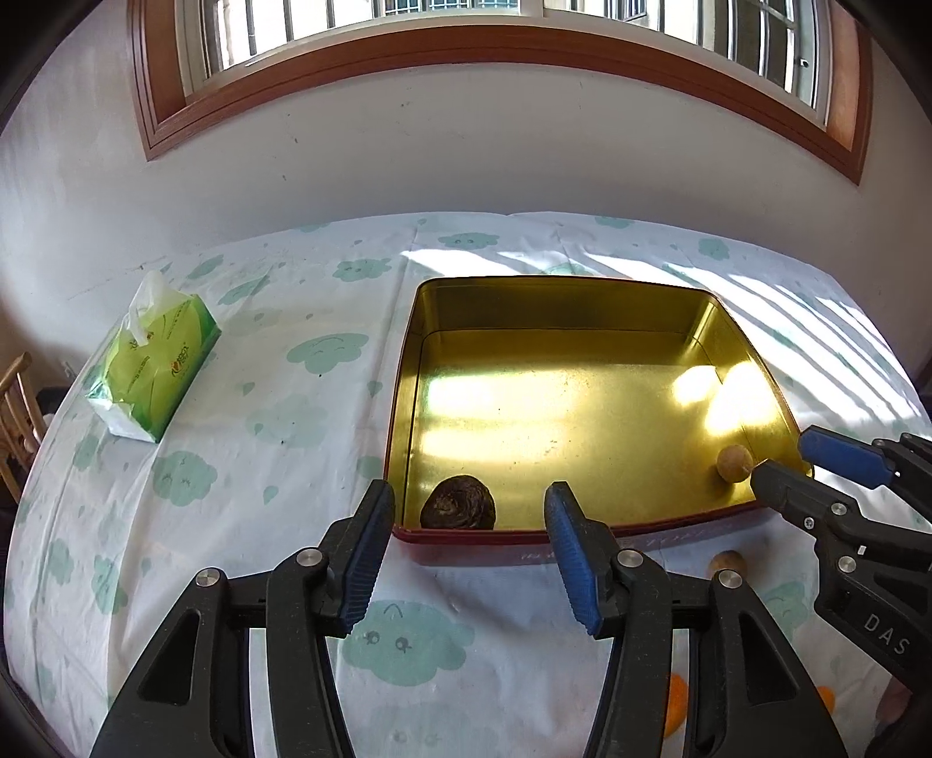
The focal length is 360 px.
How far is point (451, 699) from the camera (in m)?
0.121
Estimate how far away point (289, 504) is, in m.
0.188
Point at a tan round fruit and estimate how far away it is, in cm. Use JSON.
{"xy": [734, 462], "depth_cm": 17.3}
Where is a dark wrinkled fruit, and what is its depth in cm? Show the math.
Location: (458, 504)
Endpoints: (425, 502), (494, 502)
Apparent size = 494 - 425 = 69 px
Real size: about 3.3 cm
Depth = focal length * real size / apparent size = 360 * 3.3 / 69 = 17.2 cm
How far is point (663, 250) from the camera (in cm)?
38.1
